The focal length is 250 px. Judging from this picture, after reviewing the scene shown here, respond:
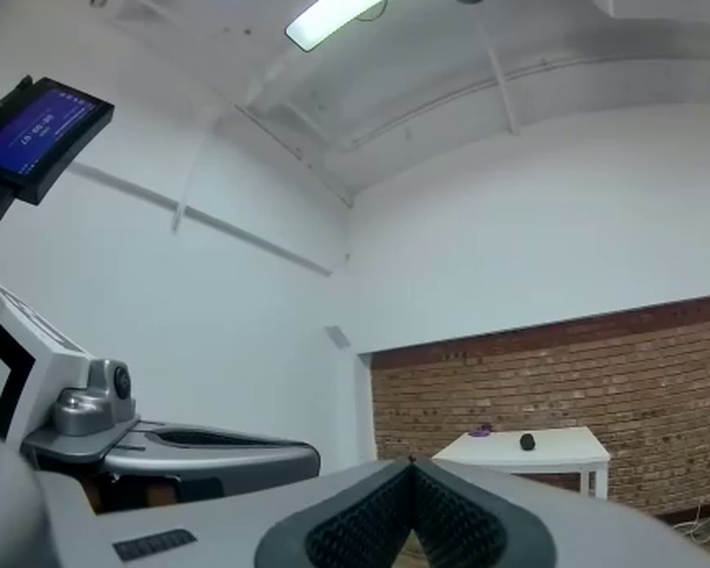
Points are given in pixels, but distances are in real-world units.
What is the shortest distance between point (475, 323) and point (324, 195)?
1875 millimetres

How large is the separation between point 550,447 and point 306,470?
4.401 ft

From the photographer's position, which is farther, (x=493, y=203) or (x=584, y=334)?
(x=493, y=203)

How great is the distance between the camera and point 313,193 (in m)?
2.403

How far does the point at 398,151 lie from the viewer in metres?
2.267

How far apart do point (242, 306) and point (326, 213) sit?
1258mm

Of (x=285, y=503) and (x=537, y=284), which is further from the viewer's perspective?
(x=537, y=284)

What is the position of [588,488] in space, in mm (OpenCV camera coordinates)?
(1346, 1178, 725)

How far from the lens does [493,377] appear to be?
4.611ft

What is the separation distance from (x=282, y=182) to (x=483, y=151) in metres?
1.725

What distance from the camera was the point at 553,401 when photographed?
1091mm

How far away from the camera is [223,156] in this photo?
177.7 cm

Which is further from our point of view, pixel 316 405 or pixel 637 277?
pixel 316 405

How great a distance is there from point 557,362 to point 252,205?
7.842ft

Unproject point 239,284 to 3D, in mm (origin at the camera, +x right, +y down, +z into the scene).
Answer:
(-769, -17, 1656)

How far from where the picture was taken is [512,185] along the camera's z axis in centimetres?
162.2

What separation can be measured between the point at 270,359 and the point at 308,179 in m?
1.677

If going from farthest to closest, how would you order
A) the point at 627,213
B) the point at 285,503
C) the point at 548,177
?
1. the point at 548,177
2. the point at 627,213
3. the point at 285,503

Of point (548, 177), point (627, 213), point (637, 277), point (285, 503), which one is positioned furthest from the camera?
point (548, 177)

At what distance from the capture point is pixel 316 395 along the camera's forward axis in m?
1.826

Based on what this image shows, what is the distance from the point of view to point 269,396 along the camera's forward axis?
154.4 centimetres

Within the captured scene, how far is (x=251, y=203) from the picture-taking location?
1873mm

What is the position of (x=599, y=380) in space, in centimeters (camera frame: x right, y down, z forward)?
(144.5, 52.1, 94.9)
